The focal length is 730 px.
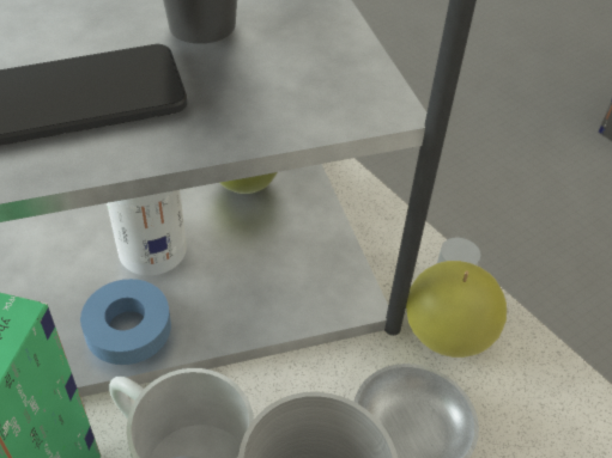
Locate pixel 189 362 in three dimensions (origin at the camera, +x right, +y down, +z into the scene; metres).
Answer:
(-0.090, 0.104, 0.567)

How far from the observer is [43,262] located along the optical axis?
2.058ft

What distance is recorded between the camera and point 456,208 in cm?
162.4

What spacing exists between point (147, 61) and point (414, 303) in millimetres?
270

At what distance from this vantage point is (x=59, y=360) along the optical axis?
421mm

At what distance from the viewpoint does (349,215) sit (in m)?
0.700

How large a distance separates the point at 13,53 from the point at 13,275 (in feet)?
0.688

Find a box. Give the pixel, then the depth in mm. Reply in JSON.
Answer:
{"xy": [6, 429], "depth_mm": 373}

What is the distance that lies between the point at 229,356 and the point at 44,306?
21.3 centimetres

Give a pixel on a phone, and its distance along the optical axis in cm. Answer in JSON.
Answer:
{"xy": [61, 97], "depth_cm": 45.0}

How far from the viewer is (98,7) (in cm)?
53.8

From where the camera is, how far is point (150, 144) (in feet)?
1.428

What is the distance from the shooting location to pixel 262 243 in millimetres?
653

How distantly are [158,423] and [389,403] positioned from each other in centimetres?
17.4

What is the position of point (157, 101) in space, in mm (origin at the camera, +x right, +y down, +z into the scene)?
(-93, -80, 450)

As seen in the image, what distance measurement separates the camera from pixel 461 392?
552 millimetres
